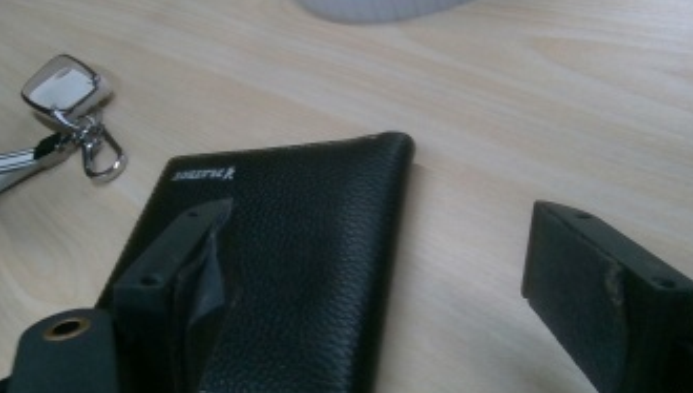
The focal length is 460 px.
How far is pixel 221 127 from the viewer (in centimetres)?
22.2

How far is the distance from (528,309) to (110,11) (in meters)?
0.356

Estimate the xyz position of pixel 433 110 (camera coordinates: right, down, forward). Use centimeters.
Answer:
(3.5, -3.5, 18.5)

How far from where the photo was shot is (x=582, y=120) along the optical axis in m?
0.161

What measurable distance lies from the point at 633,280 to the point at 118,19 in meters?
0.362

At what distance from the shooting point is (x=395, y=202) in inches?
6.00

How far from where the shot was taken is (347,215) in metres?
0.150

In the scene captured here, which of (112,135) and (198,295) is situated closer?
(198,295)

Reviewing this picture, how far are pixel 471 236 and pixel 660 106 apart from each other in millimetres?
78

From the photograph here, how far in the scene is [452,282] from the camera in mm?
145

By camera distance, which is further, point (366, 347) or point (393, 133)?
point (393, 133)

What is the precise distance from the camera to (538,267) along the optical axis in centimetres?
9.1

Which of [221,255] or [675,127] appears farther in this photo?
[675,127]

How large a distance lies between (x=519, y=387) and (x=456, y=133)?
9.2 centimetres

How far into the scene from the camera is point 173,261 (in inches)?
2.74

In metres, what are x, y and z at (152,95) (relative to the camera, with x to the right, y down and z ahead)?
(-0.111, -0.057, 0.258)

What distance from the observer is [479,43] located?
0.647 feet
